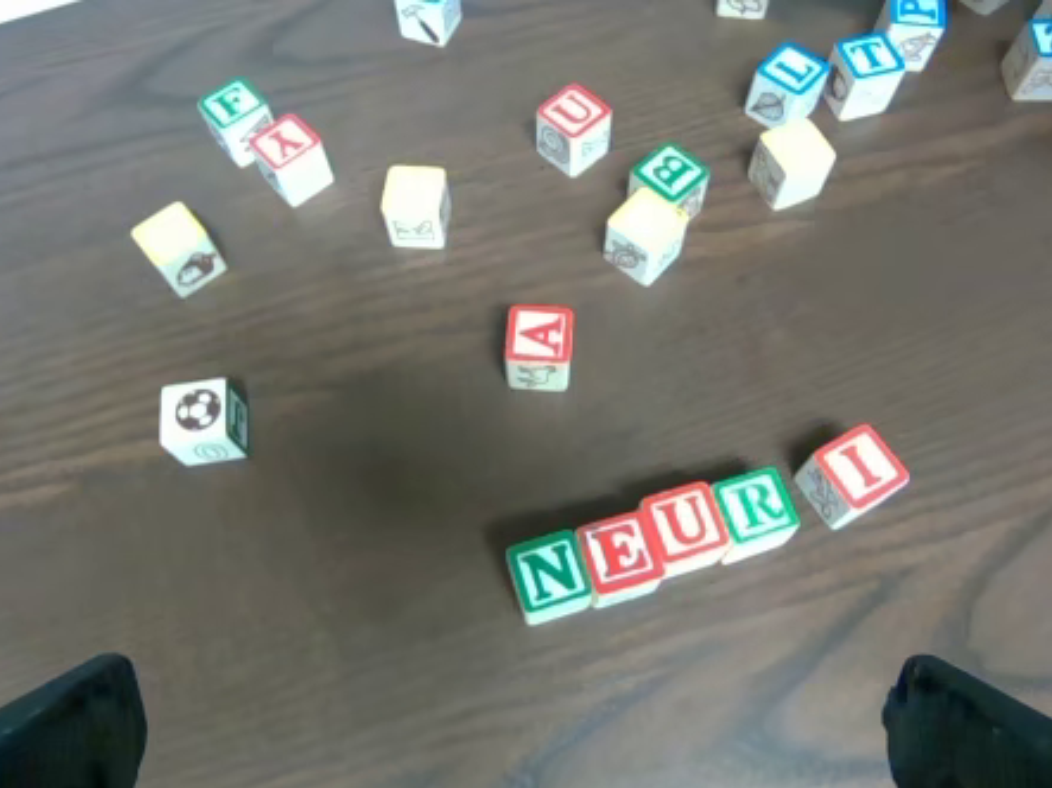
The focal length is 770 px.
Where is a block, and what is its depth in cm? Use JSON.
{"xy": [851, 475], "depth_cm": 32.4}
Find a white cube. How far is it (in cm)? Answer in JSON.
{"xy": [789, 81], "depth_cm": 41.3}
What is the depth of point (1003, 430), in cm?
36.2
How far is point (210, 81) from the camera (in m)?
0.470
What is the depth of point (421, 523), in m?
0.356
